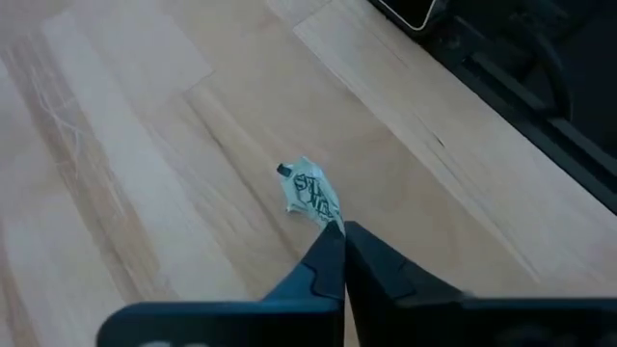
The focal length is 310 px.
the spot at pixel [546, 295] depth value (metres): 0.115
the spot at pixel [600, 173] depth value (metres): 0.126
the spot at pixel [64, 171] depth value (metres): 0.151
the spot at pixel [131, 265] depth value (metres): 0.133
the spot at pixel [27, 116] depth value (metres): 0.164
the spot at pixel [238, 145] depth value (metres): 0.146
